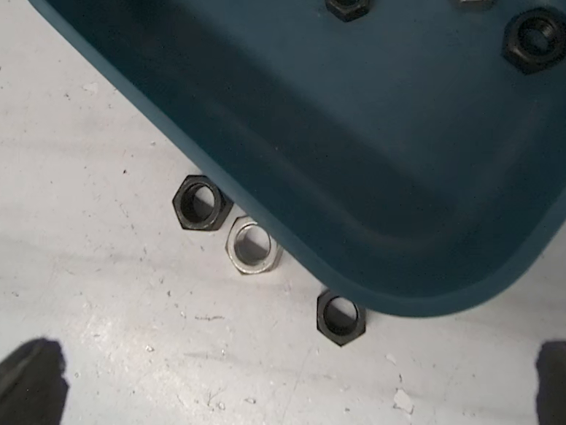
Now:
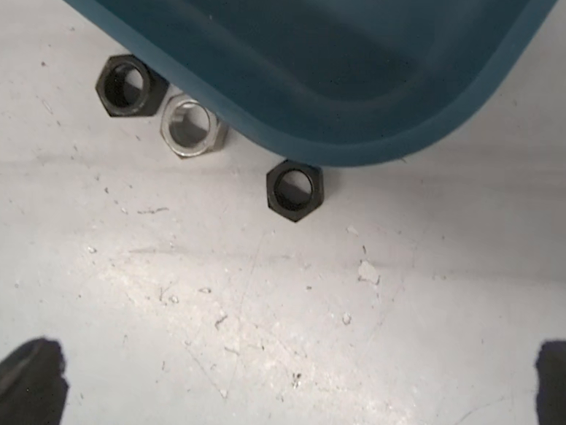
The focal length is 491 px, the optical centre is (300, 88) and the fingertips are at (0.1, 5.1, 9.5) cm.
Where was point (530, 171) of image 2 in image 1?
[556, 322]
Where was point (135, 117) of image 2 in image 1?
[203, 231]
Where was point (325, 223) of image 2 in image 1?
[366, 348]
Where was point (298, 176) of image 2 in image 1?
[344, 301]
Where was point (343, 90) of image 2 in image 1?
[389, 228]
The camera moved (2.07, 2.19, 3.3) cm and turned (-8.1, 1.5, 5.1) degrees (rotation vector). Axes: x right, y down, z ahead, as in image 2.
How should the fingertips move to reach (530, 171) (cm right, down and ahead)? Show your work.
Match in image 1: (556, 322)
Lens distortion: small, but non-square pixels can throw off triangulation
Depth by eye ≈ 18.2 cm
Right of the camera ≈ 8.6 cm
Down from the camera ≈ 2.9 cm
Offset = (right, down, depth) - fingertips = (8.6, 2.9, 18.2) - (0.1, 5.1, 9.5) = (8.5, -2.2, 8.7) cm
Is that point where the fingertips would close? no
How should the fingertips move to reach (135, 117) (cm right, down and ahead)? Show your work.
Match in image 1: (203, 231)
Lens distortion: small
Corrected for the turn = (203, 231) rotated by (8.1, -1.5, -5.1) degrees = (203, 167)
Parallax in x = 203 - 135 = 68 px
Pixels from centre = 203 - 300 = -97 px
Depth = (focal length × move right - pixels from centre × move ahead) / parallax = (491 × 2.07 - (-97) × 3.3) / 68 = (1016.37 - (-320.1)) / 68 = 1336.47 / 68 = 19.7 cm
Right of the camera = (x - centre x) × depth / focal length = (135 - 300) × 19.7 / 491 = -6.6 cm
Down from the camera = (y - centre y) × depth / focal length = (117 - 88) × 19.7 / 491 = 1.2 cm
Offset = (right, down, depth) - fingertips = (-6.6, 1.2, 19.7) - (0.1, 5.1, 9.5) = (-6.7, -3.9, 10.2) cm
Is that point where the fingertips would close? no
